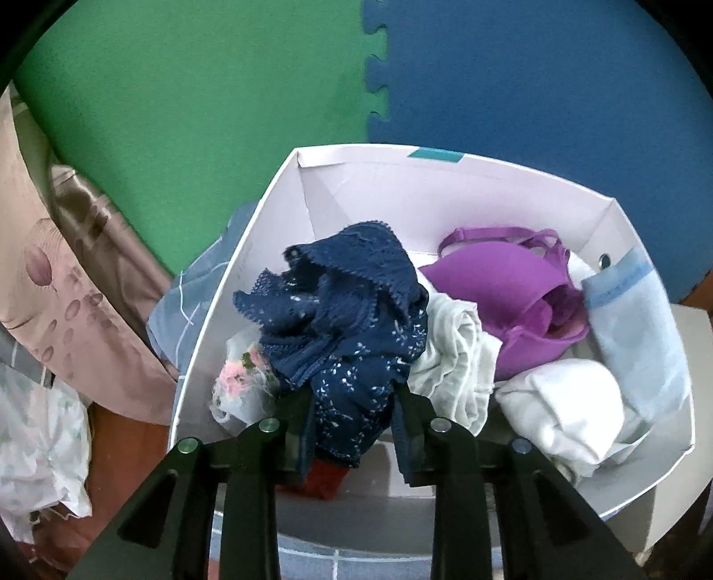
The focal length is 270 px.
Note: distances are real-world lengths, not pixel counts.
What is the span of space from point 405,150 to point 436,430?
0.18 metres

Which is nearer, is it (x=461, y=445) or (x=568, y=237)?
(x=461, y=445)

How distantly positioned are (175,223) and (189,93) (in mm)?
242

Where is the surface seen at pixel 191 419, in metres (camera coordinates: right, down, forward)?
(-0.067, 0.047, 0.090)

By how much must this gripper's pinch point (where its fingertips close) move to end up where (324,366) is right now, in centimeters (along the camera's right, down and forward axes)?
(-1.1, -1.1, -3.2)

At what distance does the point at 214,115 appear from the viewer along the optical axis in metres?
0.26

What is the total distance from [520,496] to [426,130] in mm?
335

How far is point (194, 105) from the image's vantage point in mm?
245

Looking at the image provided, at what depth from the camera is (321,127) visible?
282 mm

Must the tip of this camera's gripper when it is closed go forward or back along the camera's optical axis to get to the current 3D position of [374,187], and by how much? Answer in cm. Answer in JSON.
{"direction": "forward", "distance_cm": 7.7}

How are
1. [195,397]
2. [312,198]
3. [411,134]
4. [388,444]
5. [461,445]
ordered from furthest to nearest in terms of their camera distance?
[411,134]
[312,198]
[388,444]
[195,397]
[461,445]

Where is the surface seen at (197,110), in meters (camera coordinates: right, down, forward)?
(-0.208, -0.254, 0.251)

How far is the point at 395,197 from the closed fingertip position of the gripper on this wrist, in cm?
15.1

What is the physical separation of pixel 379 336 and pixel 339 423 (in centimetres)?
3.7

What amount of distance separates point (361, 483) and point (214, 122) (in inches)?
16.68

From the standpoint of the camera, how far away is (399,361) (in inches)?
3.95

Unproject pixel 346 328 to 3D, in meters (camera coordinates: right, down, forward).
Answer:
(-0.003, 0.009, 0.096)

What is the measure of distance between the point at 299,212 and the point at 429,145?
0.625 ft

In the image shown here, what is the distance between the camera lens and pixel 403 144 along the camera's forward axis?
11.37 inches

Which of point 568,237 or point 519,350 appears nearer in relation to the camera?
point 519,350

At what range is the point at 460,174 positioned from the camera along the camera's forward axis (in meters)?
0.18

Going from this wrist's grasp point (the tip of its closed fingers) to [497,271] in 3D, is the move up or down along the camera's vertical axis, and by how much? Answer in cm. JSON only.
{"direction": "up", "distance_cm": 5.1}

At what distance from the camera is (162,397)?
492 millimetres

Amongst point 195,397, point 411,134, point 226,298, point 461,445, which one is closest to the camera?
point 461,445

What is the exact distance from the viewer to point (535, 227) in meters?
0.20

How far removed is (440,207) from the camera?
213 millimetres

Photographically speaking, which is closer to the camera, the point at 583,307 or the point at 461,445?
the point at 461,445
